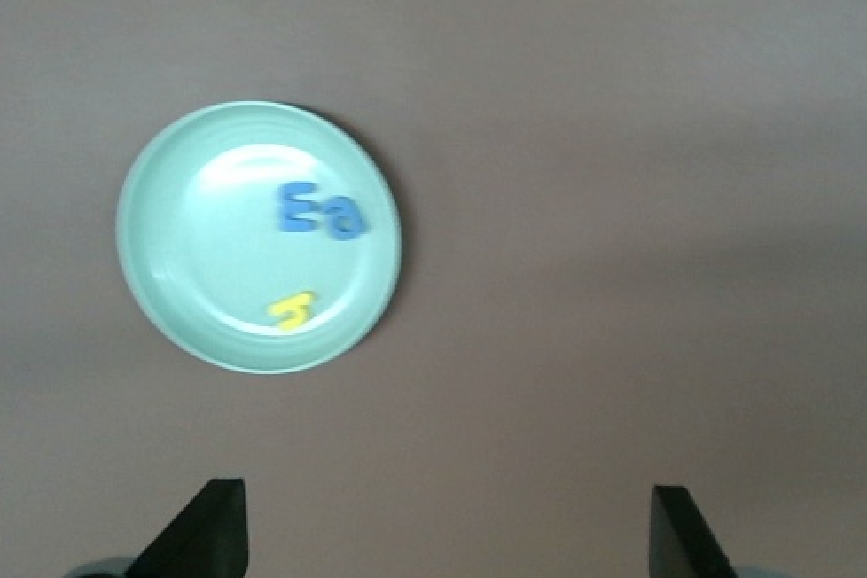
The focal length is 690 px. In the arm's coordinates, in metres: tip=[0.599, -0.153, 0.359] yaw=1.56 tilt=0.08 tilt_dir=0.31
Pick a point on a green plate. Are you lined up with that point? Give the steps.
Green plate: pixel (261, 226)
Going straight down, the gripper lands at: (466, 261)
Gap right in the image: about -0.152 m
Gap up in the image: about 0.032 m
Image right, in the arm's axes = (cos(yaw), sin(yaw)) = (cos(1.56), sin(1.56)) = (0.011, 1.000)
Image up, in the arm's axes = (-sin(yaw), cos(yaw)) = (-1.000, 0.011)
Move = gap right * image right + gap up * image up = -0.152 * (0.011, 1.000) + 0.032 * (-1.000, 0.011) = (-0.034, -0.152) m
Target = tip + move = (0.599, -0.153) + (-0.034, -0.152) = (0.565, -0.305) m
Length of the move = sqrt((-0.034)^2 + (-0.152)^2) = 0.156 m
Lined up (within 0.02 m)? 0.156 >= 0.02, so no
